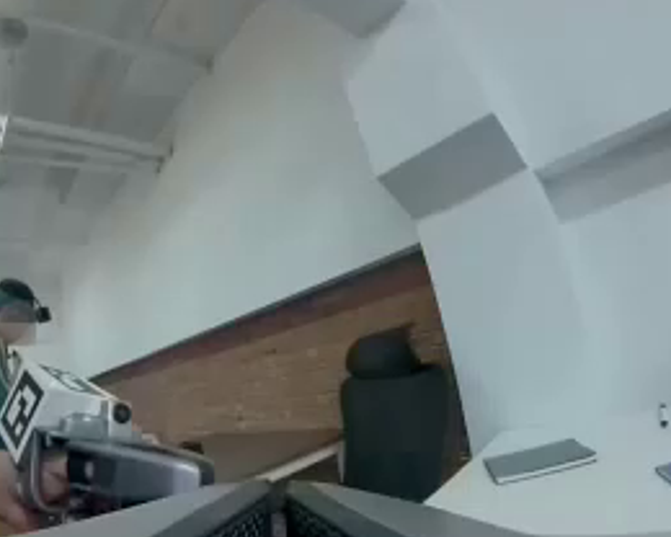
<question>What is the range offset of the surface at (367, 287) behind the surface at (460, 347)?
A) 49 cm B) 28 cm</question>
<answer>A)</answer>
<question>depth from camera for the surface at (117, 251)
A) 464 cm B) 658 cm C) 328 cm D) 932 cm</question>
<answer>C)</answer>
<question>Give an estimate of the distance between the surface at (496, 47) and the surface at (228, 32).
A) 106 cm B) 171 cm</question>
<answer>B)</answer>
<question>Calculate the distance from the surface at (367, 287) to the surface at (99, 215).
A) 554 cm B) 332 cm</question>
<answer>B)</answer>
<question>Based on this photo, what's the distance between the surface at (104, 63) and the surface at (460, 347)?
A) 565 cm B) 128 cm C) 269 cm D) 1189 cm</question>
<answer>C)</answer>
